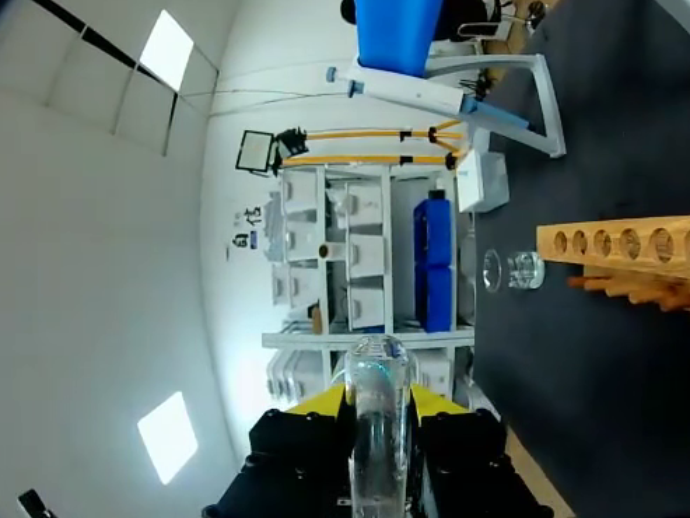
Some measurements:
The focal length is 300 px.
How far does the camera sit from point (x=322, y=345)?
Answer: 189.6 centimetres.
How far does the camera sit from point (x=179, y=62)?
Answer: 183.4 centimetres.
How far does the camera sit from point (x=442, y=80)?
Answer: 222.6 centimetres.
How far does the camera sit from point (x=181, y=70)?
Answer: 189.2 centimetres.
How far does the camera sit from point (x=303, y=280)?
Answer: 201.2 centimetres.
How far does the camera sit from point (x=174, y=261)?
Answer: 218.0 centimetres.
